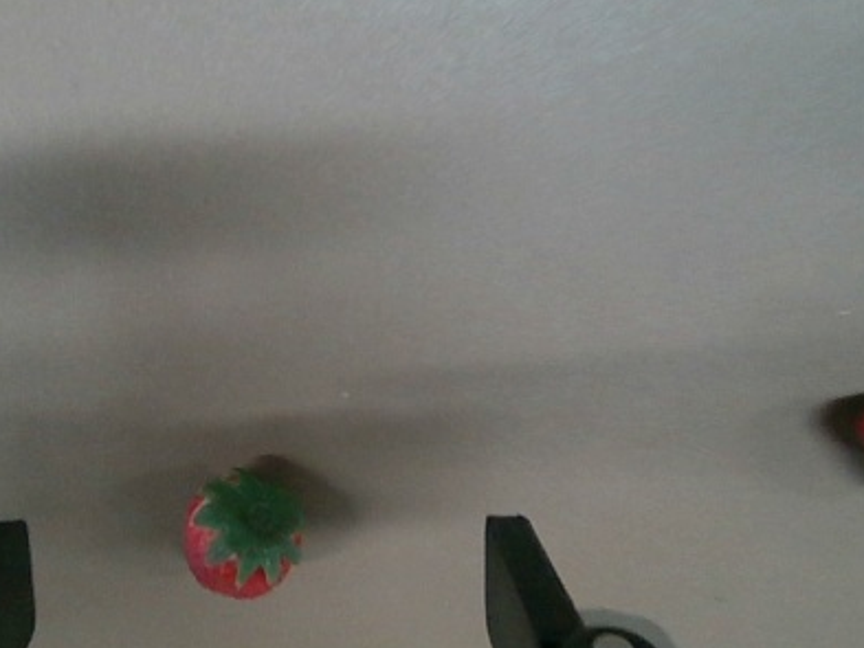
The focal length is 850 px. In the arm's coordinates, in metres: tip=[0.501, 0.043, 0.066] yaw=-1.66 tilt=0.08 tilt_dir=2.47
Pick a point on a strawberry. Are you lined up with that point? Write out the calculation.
Strawberry: pixel (245, 521)
Going straight down, the gripper lands at: (285, 402)
Offset right in the image ≈ -0.010 m
Offset up in the image ≈ -0.026 m
Image right, in the arm's axes = (cos(yaw), sin(yaw)) = (cos(-1.66), sin(-1.66)) = (-0.089, -0.996)
Image up, in the arm's axes = (-sin(yaw), cos(yaw)) = (0.996, -0.089)
Move = offset right × image right + offset up × image up = -0.010 × (-0.089, -0.996) + (-0.026) × (0.996, -0.089) = (-0.025, 0.012) m
New position = tip + move = (0.501, 0.043) + (-0.025, 0.012) = (0.476, 0.055) m
Length of the move = √((-0.025)² + 0.012²) = 0.028 m
Lined up (within 0.02 m)? 0.028 ≥ 0.02, so no
